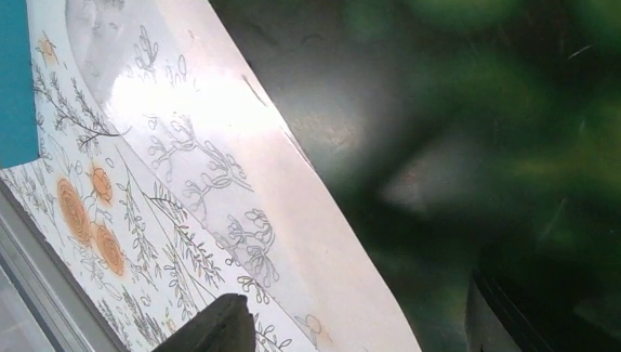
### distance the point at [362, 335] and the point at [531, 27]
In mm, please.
89 mm

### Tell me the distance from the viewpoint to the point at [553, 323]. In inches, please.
3.2 in

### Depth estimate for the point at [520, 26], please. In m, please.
0.070 m

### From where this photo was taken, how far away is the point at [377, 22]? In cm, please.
8.9 cm

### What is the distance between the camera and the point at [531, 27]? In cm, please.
6.9 cm

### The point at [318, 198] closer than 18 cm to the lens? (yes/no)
Yes

